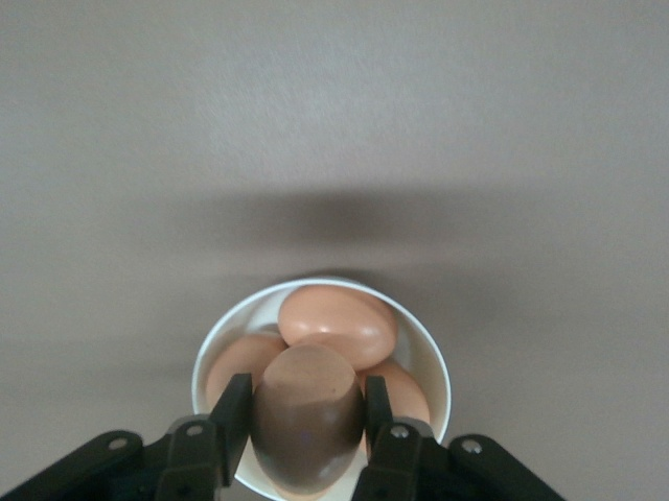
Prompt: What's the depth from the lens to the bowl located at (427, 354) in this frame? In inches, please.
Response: 7.6 in

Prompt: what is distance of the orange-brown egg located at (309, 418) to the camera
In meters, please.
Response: 0.133 m

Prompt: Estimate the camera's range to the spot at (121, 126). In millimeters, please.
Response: 203 mm

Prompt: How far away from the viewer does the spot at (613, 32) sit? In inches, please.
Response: 7.4 in

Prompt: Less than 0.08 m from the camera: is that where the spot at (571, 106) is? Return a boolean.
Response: false

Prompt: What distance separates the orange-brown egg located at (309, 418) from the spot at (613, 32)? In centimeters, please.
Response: 21.7 cm

